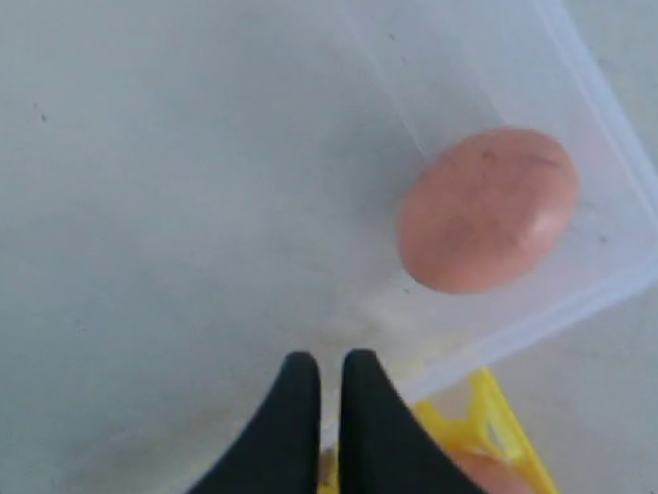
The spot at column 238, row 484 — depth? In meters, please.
0.075 m.
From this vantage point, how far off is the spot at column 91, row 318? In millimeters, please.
241 mm.
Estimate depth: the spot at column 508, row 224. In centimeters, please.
17.7 cm.
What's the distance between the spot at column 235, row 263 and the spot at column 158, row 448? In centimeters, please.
7.6 cm.
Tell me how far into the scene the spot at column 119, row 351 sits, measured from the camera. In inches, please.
9.5 in.
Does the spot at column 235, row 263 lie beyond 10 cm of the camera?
Yes.
